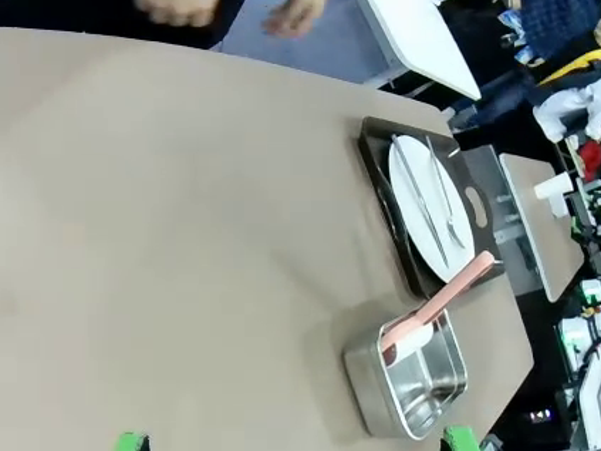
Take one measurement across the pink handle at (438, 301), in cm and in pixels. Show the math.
True size ≈ 15.2 cm
Endpoints: (381, 349), (494, 256)
Size in the image = √((494 − 381)² + (349 − 256)²) = 146 px
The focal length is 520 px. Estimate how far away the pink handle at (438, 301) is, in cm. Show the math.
Depth = focal length × true size / size in the image = 520 × 15.2 / 146 = 54.1 cm
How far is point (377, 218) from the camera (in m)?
0.687
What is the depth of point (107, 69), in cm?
41.7
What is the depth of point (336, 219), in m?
0.608
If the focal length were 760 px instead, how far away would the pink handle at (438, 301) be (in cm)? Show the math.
Depth = focal length × true size / size in the image = 760 × 15.2 / 146 = 79.1 cm
